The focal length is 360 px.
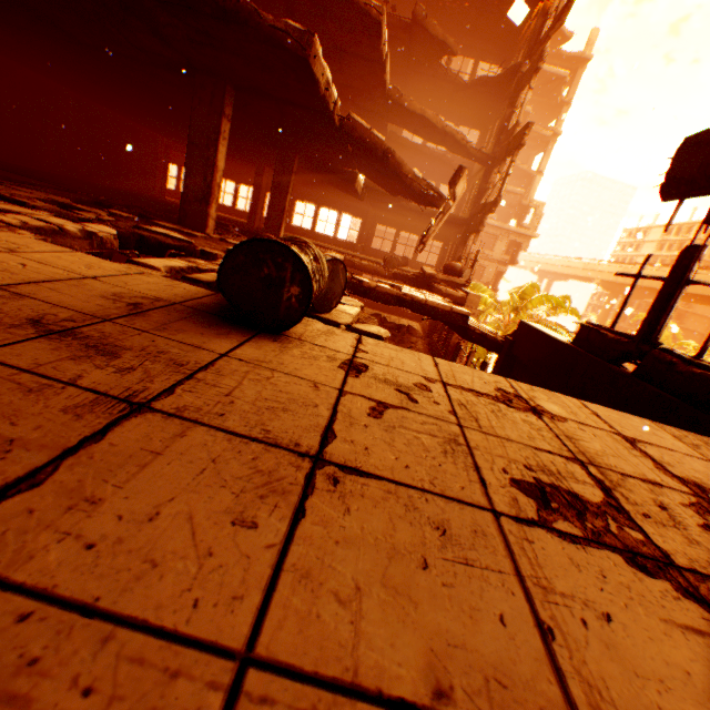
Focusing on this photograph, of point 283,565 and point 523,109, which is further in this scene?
point 523,109

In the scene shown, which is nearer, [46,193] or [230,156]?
[46,193]

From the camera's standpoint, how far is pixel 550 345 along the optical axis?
5859mm

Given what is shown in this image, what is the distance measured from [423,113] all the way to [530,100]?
3046cm

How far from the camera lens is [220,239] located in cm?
736

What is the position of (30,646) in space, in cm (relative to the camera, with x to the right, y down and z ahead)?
(-45, 40, 49)

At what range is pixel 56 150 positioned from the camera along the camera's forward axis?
11695 millimetres

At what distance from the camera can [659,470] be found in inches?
68.6

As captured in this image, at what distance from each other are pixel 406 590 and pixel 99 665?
524mm

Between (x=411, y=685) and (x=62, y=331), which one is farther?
(x=62, y=331)

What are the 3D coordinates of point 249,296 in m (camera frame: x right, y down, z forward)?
(-0.60, -0.33, 2.02)

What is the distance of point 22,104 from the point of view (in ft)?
34.0

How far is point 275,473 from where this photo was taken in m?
0.96

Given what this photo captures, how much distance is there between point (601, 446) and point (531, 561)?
1.24 metres

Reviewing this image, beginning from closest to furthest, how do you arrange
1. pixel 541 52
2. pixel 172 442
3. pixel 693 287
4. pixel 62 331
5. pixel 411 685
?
pixel 411 685 < pixel 172 442 < pixel 62 331 < pixel 541 52 < pixel 693 287

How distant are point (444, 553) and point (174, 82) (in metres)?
9.86

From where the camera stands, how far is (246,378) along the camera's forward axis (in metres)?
1.45

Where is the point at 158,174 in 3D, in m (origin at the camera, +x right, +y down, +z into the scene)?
(-9.27, -8.48, 16.70)

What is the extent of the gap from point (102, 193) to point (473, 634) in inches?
476

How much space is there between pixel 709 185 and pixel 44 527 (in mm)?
5871

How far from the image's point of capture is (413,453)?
1260 millimetres

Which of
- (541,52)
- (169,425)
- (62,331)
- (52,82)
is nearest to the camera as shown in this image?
(169,425)

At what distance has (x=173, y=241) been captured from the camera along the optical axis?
5.41 m
